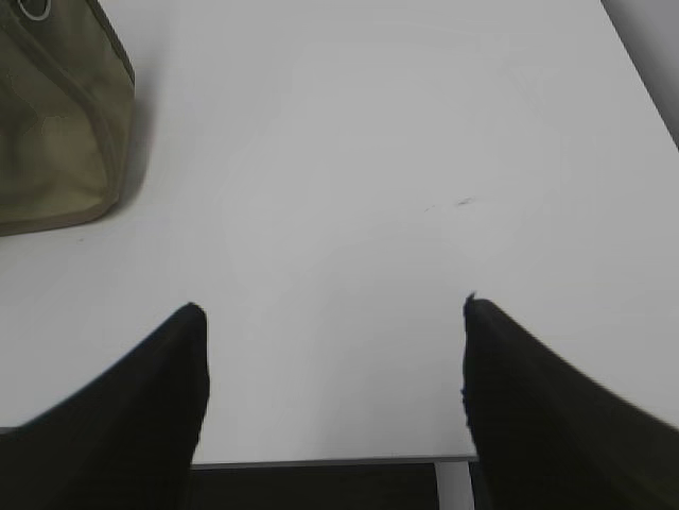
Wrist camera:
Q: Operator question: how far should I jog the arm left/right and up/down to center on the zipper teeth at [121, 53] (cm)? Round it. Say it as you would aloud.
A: Left by eighteen centimetres, then up by three centimetres
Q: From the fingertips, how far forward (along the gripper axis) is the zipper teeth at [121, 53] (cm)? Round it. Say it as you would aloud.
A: Thirty-eight centimetres
